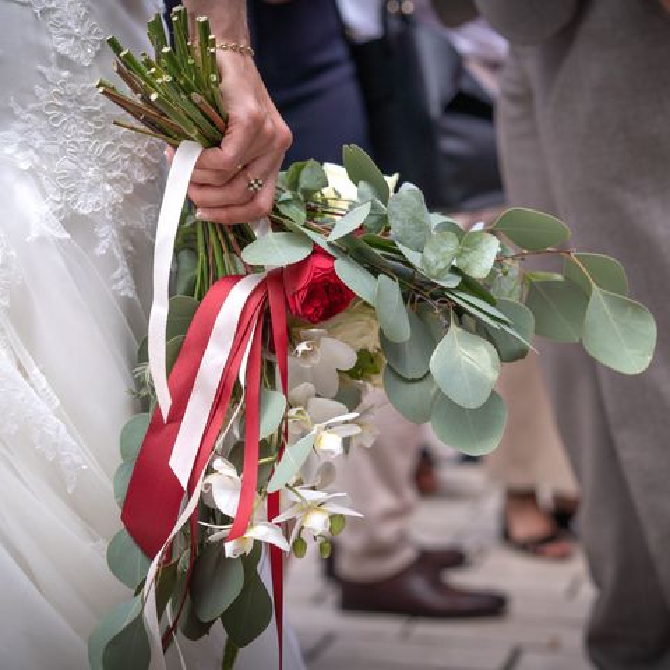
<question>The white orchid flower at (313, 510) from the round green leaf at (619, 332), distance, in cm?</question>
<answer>About 31.3 centimeters.</answer>
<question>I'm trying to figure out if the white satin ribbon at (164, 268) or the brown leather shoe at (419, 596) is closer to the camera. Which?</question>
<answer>The white satin ribbon.</answer>
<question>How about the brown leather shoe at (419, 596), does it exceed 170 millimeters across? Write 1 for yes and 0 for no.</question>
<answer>0</answer>
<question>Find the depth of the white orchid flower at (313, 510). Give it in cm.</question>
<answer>About 122.2 centimeters.</answer>
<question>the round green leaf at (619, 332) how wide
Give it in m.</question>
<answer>About 0.065 meters.</answer>
